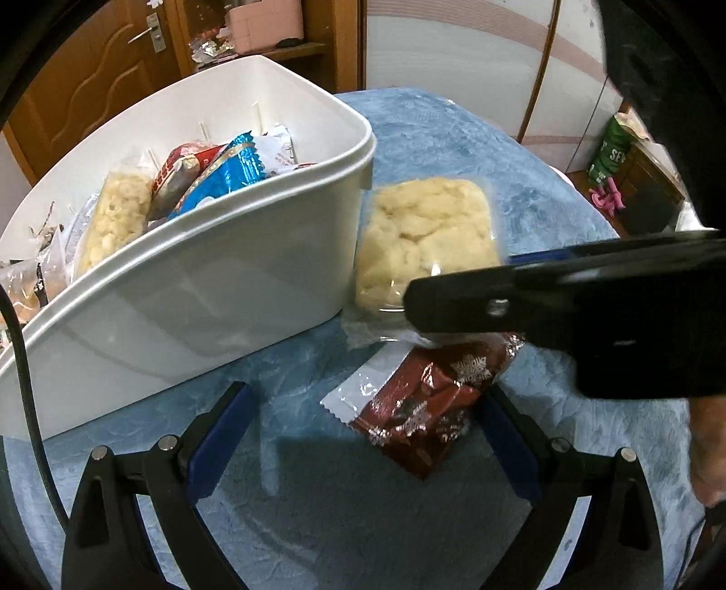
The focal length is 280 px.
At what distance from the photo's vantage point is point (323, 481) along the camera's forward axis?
0.094 metres

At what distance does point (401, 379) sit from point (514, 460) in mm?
53

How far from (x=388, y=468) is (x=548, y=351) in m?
0.098

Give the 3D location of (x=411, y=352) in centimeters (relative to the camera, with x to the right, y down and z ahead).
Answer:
(2.0, 1.8, 10.8)

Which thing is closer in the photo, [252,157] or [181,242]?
[181,242]

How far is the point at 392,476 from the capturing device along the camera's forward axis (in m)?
0.096

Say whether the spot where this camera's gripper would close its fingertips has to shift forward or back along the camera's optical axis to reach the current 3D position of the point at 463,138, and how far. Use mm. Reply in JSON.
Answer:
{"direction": "forward", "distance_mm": 90}

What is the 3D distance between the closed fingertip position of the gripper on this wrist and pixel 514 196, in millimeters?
172

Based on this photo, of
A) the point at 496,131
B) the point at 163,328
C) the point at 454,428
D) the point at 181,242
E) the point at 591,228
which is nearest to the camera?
the point at 181,242

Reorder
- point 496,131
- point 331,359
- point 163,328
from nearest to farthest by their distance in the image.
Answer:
point 163,328, point 331,359, point 496,131

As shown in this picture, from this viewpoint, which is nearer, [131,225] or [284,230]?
[284,230]

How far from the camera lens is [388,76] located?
19.58 inches

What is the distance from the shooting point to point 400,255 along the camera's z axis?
10.6 centimetres

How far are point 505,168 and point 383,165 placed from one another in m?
0.110

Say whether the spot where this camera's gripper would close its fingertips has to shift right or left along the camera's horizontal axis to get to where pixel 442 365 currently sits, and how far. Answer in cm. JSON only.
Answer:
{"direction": "right", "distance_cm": 3.1}

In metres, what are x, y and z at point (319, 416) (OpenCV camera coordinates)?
(-0.017, 0.045, 0.107)

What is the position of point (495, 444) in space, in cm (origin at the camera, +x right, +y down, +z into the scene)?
(4.8, 5.0, 8.3)

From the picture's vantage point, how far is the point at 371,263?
0.366ft

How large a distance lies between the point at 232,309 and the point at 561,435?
0.150m

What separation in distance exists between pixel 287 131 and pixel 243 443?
6.70 inches

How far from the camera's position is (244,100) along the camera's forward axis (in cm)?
18.9

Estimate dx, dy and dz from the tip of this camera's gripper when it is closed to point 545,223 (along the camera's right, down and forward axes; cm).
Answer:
(13.5, -9.6, 3.5)

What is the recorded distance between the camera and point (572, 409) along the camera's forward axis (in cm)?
10.4

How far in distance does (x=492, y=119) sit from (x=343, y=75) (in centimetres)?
60.3

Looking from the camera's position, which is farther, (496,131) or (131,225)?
(496,131)

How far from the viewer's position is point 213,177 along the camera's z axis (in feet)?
0.243

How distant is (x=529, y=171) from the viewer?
19.9cm
